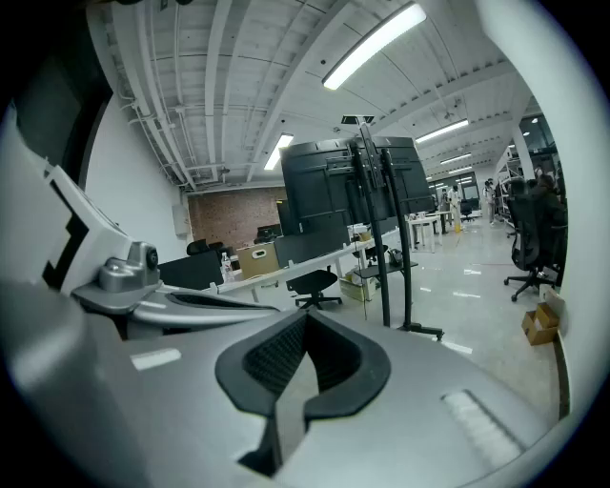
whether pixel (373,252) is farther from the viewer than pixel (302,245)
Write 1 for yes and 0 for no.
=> 1
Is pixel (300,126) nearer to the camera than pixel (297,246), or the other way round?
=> pixel (297,246)
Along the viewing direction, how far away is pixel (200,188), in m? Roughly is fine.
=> 3.0 m
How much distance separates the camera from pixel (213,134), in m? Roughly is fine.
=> 1.6 m
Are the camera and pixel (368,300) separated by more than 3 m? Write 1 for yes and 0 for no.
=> 0
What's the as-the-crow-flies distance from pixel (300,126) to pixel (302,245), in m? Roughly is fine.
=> 2.3 m
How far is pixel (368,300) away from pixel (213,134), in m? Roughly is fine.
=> 3.2 m
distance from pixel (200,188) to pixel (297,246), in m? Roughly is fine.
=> 3.5 m
